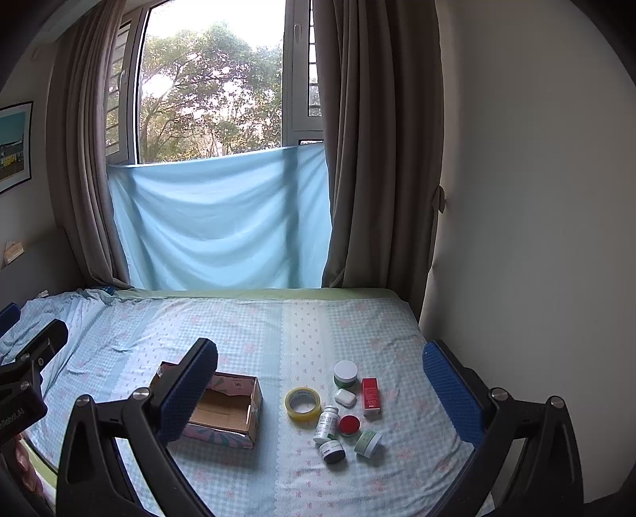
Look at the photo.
> Does the camera see the bed at <247, 326> from a shorter distance than the white bottle at <326, 424>? True or false?
False.
> Tell me which of the red lid at <349, 424> and the surface at <315, 278> sits nearer to the lens.
The red lid at <349, 424>.
> How far does the yellow tape roll at <303, 403> sit from the dark jar at <333, 451>, in cm?
Around 17.8 cm.
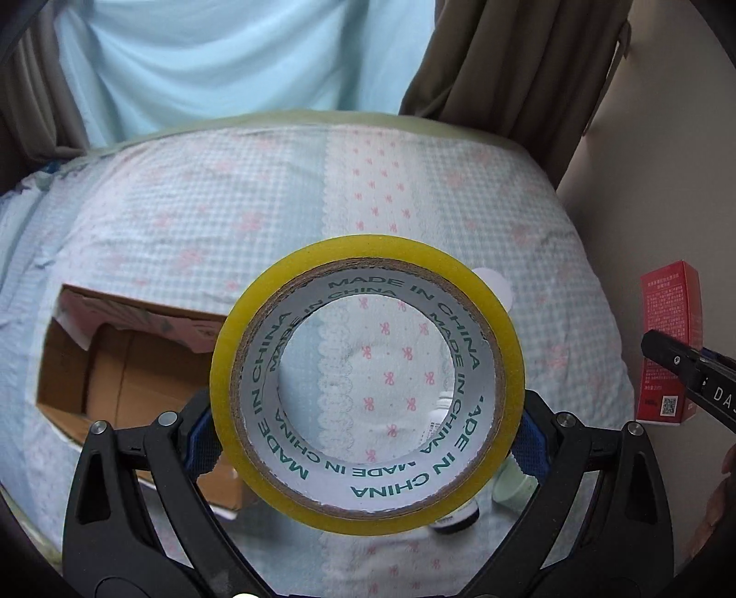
> Does the camera see the bed at <193, 207> from a shorter distance than the surface at <364, 444>? True or false?
False.
> Tell me which of the surface at <430, 361> and the surface at <395, 449> sits nearer to the lens.
The surface at <395, 449>.
> How far does the surface at <361, 479> sit from the surface at <364, 444>, in cm?
Around 19.3 cm.
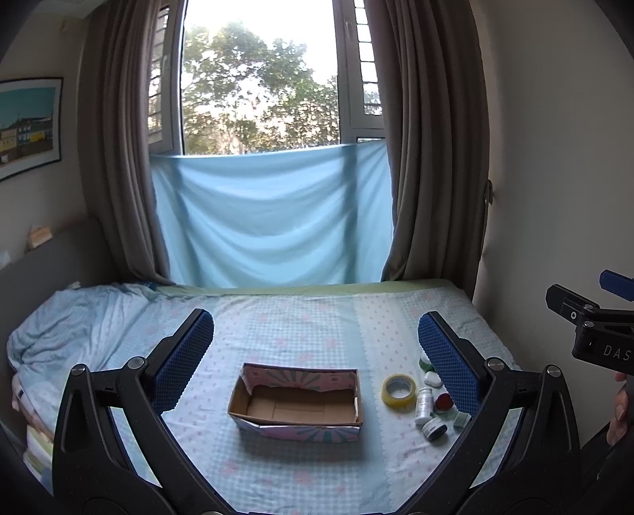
> Does the camera see the surface at <452, 225> from a shorter distance than the surface at <386, 210>? True or false?
True.
> Tell me which of the open cardboard box at <295, 404> and the blue cloth at <274, 222> sits nearer to the lens.
The open cardboard box.
> How far does the surface at <408, 47> sit from the blue cloth at <274, 222>, in cm?
Around 101.7 cm.
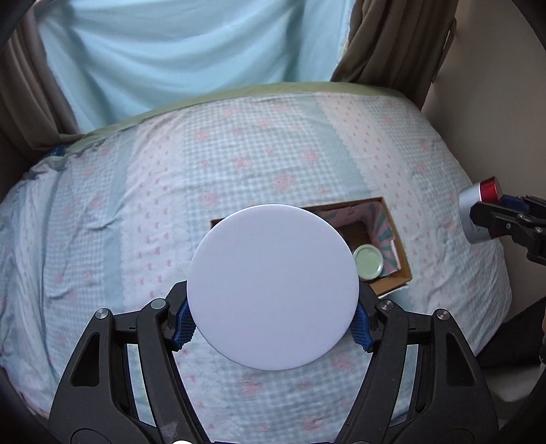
> Does the camera see the surface at <129, 192> from a shorter distance than the white-lidded green jar at <273, 287>? True or false?
False.
> Tell me which of the surface at <254, 284> and the pale green lid at <369, 263> sits nearer to the lens.
The surface at <254, 284>.
> How far does the pale green lid at <369, 263> sit from the white-lidded green jar at <273, 287>, in cm?
Around 31.9 cm.
